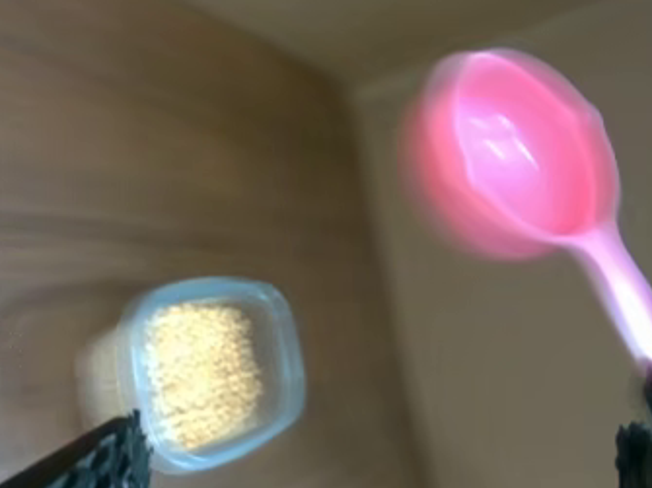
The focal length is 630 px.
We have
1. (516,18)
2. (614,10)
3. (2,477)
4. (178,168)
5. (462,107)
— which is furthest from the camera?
(516,18)

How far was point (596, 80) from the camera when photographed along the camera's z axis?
2.364 feet

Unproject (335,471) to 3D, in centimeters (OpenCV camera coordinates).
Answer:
(1.2, 23.0, 64.7)

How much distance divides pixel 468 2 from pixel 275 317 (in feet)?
1.434

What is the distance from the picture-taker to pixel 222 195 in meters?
0.602

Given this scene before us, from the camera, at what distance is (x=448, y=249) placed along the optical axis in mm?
837

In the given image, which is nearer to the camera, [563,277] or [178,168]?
[178,168]

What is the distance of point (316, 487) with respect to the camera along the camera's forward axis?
0.612 metres

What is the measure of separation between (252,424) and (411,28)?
20.07 inches

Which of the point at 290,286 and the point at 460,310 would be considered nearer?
the point at 290,286

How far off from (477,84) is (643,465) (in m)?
0.156

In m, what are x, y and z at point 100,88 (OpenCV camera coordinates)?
(-0.171, -0.120, 0.505)

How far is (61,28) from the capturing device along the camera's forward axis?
486mm

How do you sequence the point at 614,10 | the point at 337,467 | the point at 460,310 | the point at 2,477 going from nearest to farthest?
the point at 2,477, the point at 337,467, the point at 614,10, the point at 460,310

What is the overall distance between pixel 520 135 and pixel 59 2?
400 mm

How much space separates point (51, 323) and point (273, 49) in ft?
1.460

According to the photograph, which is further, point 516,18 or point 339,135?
point 339,135

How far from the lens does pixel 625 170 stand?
0.703m

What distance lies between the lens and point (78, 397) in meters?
0.423

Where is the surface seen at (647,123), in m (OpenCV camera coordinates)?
(0.372, -0.140, 0.691)

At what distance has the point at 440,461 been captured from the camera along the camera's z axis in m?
0.833

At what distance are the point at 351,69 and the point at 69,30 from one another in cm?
43.0

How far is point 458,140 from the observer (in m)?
0.205
